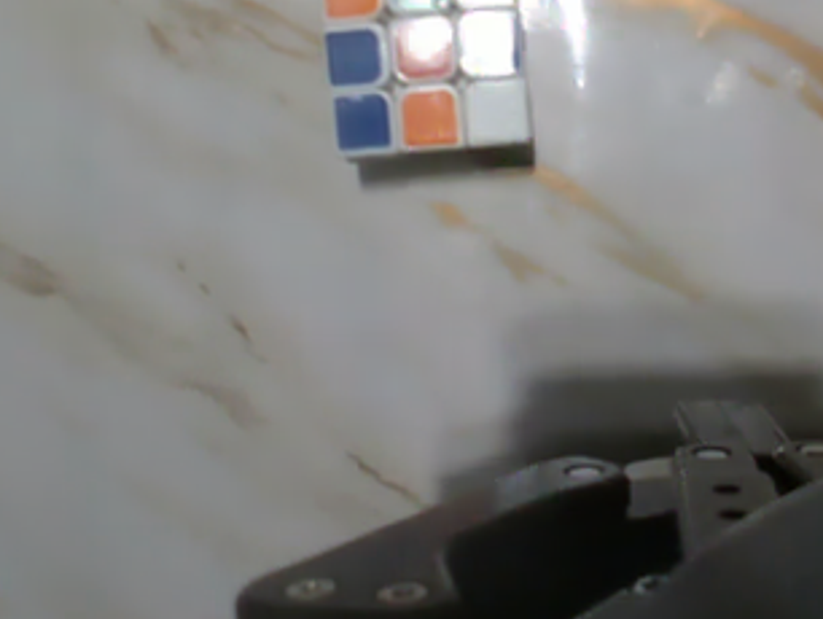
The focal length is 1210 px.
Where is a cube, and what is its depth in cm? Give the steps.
Pixel: (426, 28)
Opposite edges: (326, 64), (524, 43)
Span in pixels = √((524 − 326)² + (64 − 43)²) = 199 px
Real span ≈ 5.5 cm
Distance from the camera = focal length × real span ÷ span in pixels = 1210 × 5.5 ÷ 199 = 33.4 cm
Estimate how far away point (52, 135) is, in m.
0.39
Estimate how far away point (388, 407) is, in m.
0.39
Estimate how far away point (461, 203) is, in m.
0.39
